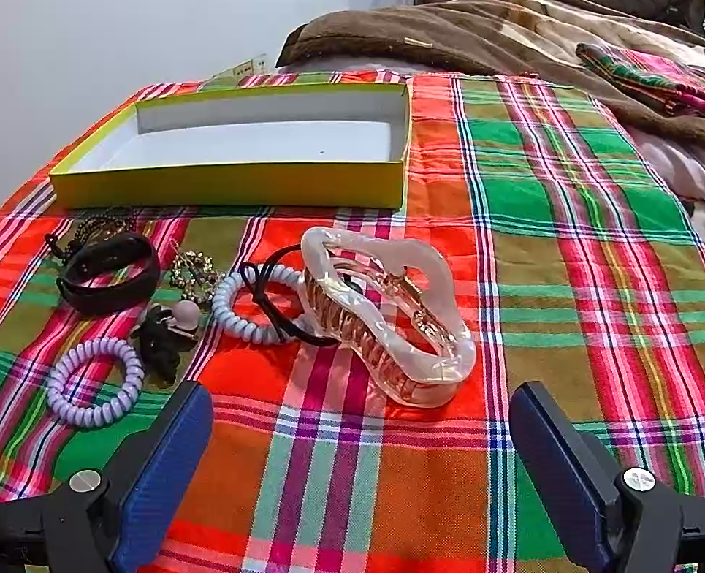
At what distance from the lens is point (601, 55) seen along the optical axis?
2.166 ft

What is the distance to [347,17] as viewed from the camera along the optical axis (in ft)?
2.024

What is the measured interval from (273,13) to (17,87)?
90.6 centimetres

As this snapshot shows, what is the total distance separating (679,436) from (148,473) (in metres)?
0.202

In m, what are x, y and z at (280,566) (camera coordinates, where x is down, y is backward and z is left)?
(0.097, -0.133, 0.025)

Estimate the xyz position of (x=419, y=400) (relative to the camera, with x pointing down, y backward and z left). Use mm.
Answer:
(45, -173, -26)

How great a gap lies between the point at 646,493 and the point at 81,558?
0.323ft

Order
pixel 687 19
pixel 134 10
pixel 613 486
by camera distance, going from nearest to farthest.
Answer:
pixel 613 486
pixel 134 10
pixel 687 19

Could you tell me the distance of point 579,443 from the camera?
0.081 m

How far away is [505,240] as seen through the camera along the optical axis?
0.253 m

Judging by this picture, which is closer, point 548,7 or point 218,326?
point 218,326

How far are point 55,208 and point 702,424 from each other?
46.3cm

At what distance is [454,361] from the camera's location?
6.55 inches

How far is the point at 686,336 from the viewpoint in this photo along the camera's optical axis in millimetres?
191

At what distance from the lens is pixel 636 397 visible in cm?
17.1

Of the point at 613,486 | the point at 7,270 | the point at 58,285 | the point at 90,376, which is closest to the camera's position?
the point at 613,486

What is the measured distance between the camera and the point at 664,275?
223mm

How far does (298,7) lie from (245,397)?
5.280 ft

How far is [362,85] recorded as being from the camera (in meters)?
0.371

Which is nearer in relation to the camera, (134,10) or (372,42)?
(372,42)

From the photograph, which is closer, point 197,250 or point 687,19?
point 197,250

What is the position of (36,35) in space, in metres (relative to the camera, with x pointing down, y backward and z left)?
(-0.535, -0.680, 0.690)

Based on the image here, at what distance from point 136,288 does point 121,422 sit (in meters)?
0.082
